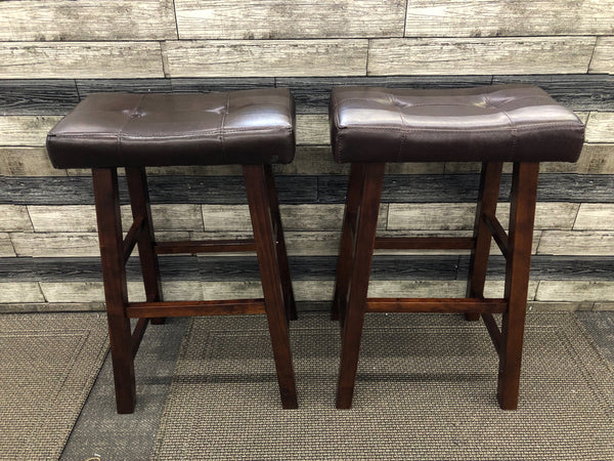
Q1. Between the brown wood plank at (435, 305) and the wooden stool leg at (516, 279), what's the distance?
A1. Roughly 0.17 meters in a straight line.

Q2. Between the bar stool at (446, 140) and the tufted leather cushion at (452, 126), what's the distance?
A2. Roughly 0.03 meters in a straight line.

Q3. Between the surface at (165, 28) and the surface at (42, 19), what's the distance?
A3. Roughly 0.26 meters in a straight line.

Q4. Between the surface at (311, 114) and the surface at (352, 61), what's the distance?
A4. Roughly 0.15 meters in a straight line.

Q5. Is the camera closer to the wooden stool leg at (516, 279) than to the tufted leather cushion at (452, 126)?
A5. no

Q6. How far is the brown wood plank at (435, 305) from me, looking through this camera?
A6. Somewhere near 1.57 meters.

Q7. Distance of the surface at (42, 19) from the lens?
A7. 1.59 meters, roughly.

